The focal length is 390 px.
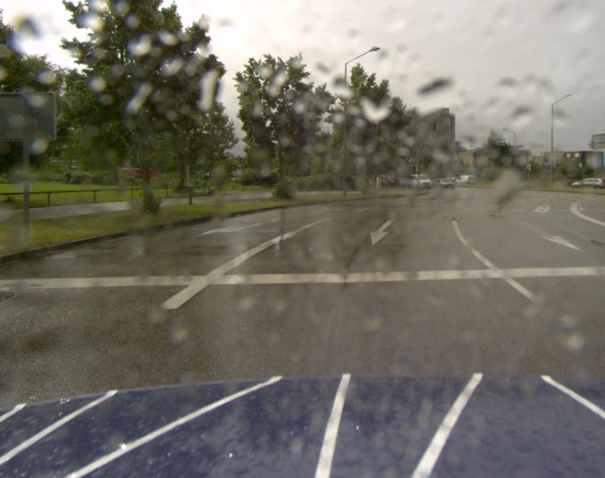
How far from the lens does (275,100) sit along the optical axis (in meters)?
22.4

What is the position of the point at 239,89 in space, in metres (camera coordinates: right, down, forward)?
(-3.66, -9.00, 23.10)

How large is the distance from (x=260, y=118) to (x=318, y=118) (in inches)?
134

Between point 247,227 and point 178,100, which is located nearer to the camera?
point 247,227

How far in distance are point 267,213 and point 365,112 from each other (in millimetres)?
14160

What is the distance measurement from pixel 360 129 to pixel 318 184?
41.2 feet

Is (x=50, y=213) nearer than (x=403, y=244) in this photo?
No

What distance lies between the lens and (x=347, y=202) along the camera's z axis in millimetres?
23922

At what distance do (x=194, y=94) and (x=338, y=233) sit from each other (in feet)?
27.8

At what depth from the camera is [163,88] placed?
13920 millimetres

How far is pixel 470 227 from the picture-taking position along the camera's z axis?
1191cm

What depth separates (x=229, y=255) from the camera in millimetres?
8696

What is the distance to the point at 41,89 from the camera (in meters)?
18.6

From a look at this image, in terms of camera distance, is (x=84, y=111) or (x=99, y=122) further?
(x=99, y=122)

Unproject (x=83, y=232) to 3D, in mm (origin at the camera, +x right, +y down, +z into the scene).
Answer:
(-6126, -259, 12036)

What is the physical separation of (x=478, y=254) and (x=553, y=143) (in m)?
41.4

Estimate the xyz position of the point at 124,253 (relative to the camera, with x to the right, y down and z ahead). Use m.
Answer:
(-3.84, 0.26, 9.28)

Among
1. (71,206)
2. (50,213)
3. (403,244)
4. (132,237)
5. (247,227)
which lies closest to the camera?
(403,244)

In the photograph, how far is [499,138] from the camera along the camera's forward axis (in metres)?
67.8

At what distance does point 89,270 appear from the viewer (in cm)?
759

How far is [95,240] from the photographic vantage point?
34.0ft

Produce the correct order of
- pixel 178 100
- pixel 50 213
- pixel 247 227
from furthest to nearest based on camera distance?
pixel 50 213, pixel 178 100, pixel 247 227

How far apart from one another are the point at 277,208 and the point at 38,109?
37.1 feet
